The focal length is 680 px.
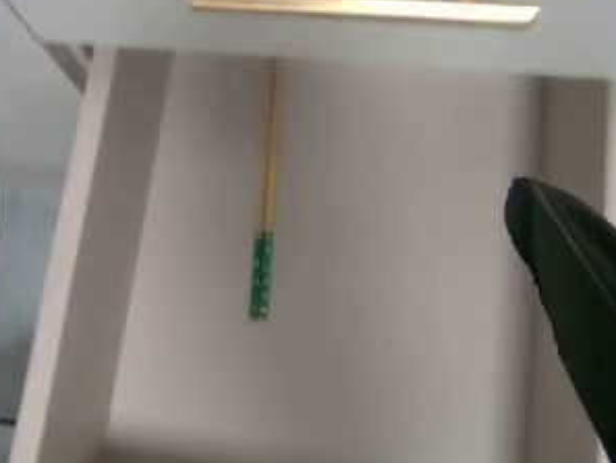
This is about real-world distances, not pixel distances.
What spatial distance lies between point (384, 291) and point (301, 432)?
13.4cm

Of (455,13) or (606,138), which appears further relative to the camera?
(606,138)

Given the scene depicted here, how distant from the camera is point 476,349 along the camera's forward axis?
573mm

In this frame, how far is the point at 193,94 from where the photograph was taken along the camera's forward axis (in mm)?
605

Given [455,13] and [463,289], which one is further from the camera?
[463,289]

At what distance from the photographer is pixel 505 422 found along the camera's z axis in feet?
1.837

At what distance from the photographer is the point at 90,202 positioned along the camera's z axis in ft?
1.473

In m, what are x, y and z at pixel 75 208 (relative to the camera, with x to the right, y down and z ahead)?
(-0.157, -0.015, 0.440)

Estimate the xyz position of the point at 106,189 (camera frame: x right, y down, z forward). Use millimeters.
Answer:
(-146, -30, 474)

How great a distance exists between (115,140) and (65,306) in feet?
0.427

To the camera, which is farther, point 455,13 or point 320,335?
point 320,335

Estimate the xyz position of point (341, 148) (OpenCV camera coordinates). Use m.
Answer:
(0.027, -0.074, 0.612)

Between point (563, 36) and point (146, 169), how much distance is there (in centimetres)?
32.8

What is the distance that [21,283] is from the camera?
99.2 cm

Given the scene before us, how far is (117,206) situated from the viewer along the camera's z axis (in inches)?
19.87

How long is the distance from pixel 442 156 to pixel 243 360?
0.803 ft

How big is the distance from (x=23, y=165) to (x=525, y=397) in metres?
0.573

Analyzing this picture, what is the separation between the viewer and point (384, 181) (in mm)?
606

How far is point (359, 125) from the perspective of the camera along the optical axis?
24.27 inches

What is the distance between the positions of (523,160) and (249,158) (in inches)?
9.12

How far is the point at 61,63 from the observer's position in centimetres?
46.1
